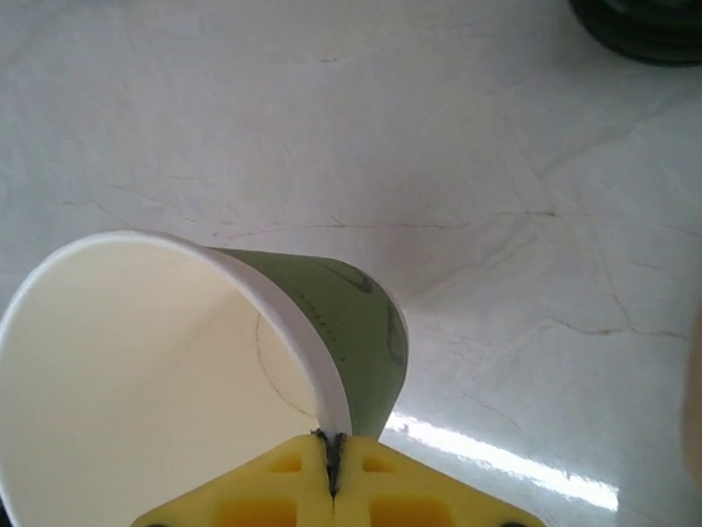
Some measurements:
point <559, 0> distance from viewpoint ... 0.217 m.
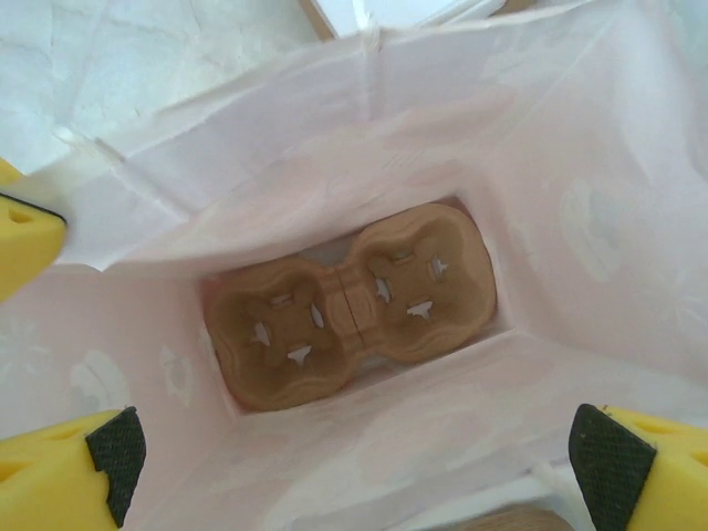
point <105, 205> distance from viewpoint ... 0.131 m.
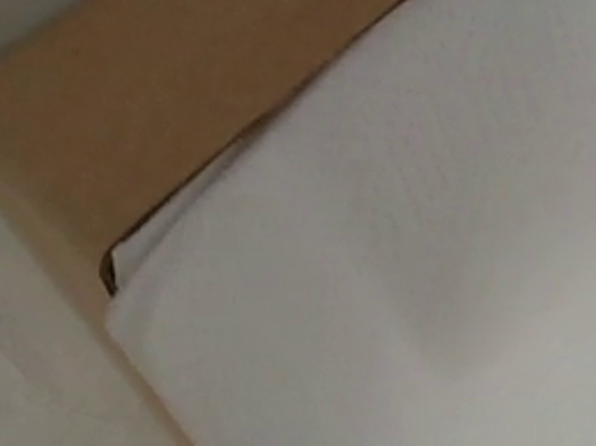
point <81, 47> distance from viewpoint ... 0.112 m.
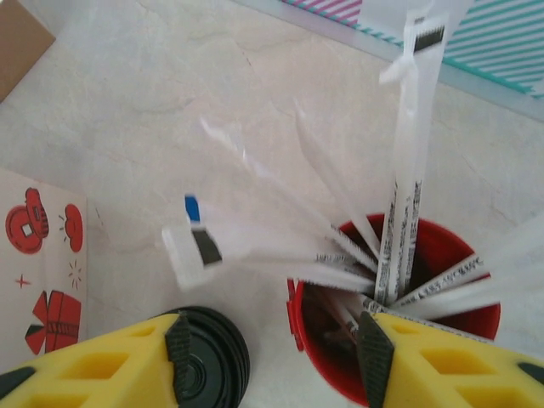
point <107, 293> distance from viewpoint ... 0.292 m.
